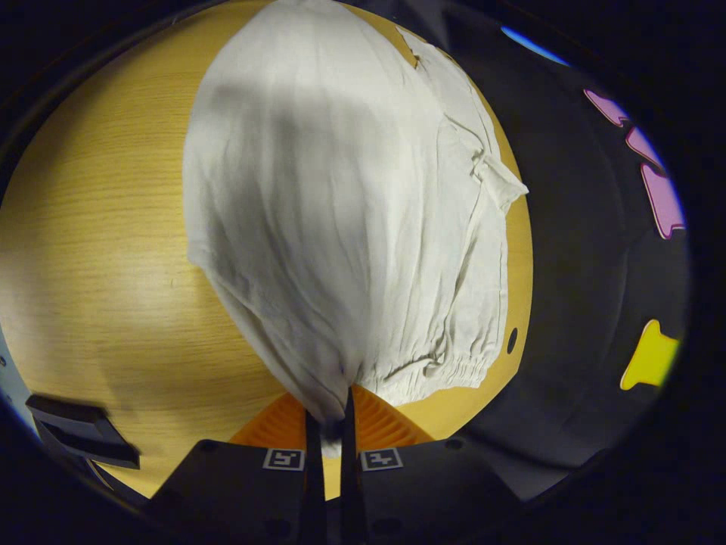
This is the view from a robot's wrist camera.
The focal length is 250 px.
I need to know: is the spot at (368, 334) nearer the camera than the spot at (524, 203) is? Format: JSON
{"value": true}
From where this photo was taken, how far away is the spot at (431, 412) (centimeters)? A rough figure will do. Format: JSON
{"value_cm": 23}
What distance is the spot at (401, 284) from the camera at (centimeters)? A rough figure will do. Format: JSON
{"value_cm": 16}
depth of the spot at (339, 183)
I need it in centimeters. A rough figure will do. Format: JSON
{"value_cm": 14}
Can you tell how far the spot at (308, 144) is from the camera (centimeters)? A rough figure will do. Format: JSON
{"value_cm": 12}
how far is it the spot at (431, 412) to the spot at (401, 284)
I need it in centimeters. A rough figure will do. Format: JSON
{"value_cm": 20}
